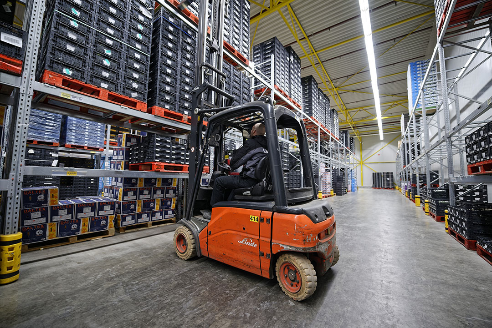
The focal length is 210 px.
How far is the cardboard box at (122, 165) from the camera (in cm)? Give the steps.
Edges: (114, 164), (128, 165)
Physical size ≈ 37.7 cm
Size in the image = sqrt((128 - 114)^2 + (165 - 164)^2) = 14 px
Distance from the camera = focal length * physical size / size in the image = 210 * 37.7 / 14 = 565.5 cm
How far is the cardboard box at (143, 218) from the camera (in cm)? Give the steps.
Edges: (136, 217), (150, 217)
Physical size ≈ 33.0 cm
Size in the image = 150 - 136 = 14 px
Distance from the camera = focal length * physical size / size in the image = 210 * 33.0 / 14 = 495.0 cm
